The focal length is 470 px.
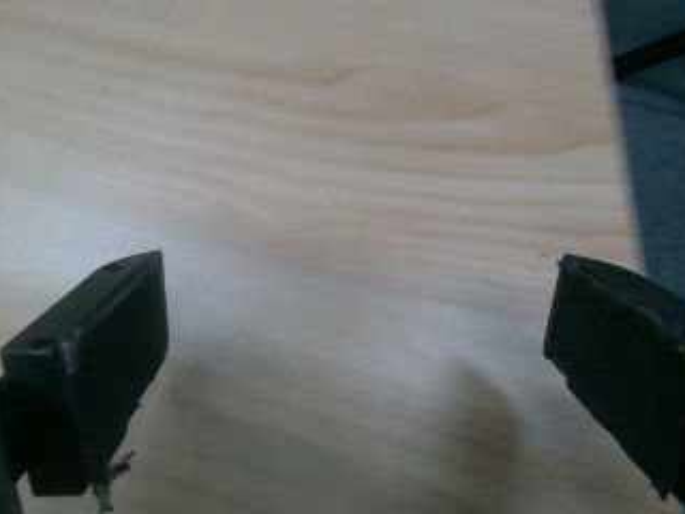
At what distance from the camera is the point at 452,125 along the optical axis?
160mm

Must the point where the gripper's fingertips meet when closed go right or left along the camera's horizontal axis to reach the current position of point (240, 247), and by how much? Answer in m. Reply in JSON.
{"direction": "left", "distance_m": 0.028}

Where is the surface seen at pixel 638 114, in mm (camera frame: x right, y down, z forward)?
(655, -316, 1074)

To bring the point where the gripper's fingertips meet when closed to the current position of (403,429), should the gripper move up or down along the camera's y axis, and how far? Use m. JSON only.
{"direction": "down", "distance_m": 0.032}

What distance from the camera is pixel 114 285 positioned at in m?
0.074

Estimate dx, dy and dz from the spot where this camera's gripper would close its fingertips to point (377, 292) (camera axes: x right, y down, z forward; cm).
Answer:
(0.8, 0.3, 1.0)

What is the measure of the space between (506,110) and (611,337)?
0.110 meters

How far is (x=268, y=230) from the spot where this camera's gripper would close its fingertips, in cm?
3.0

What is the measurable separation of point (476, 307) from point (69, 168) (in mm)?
121

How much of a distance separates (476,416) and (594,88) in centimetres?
13.7

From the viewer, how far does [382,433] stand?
0.343 ft

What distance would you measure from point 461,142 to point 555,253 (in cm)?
4.7

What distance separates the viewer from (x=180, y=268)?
11.8 cm

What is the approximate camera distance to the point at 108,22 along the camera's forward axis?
0.545 ft

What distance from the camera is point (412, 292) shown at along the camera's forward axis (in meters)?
0.124

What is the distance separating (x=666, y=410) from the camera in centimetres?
6.9

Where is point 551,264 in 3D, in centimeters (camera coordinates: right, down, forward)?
(5.9, 0.2, 13.6)

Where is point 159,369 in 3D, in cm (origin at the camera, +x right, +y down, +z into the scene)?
(-4.1, 2.5, 10.2)

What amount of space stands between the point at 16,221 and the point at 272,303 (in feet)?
0.241

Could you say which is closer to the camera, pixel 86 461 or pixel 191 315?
pixel 86 461

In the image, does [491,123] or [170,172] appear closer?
[170,172]

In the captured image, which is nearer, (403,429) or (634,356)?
(634,356)

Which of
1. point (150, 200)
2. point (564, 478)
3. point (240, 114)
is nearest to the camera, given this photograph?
point (564, 478)

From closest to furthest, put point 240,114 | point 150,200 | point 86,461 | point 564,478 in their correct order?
1. point 86,461
2. point 564,478
3. point 150,200
4. point 240,114

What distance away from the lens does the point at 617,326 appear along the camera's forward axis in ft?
0.256

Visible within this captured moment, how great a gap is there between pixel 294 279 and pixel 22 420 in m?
0.071

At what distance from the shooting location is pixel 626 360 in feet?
0.252
